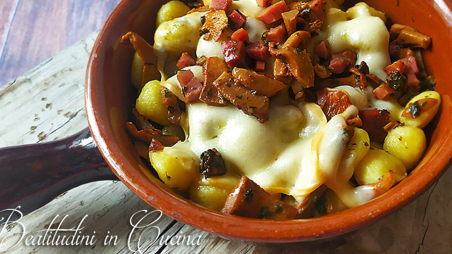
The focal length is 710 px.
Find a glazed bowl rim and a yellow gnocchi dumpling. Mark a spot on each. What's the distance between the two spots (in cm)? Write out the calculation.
Glazed bowl rim: at (257, 224), depth ≈ 30.1 cm
Yellow gnocchi dumpling: at (378, 167), depth ≈ 32.4 cm
Offset in the image plane ≈ 5.9 cm
Depth offset = 32.4 − 30.1 = 2.3 cm
Straight-line distance = √(offset in the image plane² + depth offset²) = √(5.9² + 2.3²) = 6.3 cm
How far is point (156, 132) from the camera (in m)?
0.353
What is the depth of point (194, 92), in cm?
34.4
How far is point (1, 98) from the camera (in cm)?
41.7
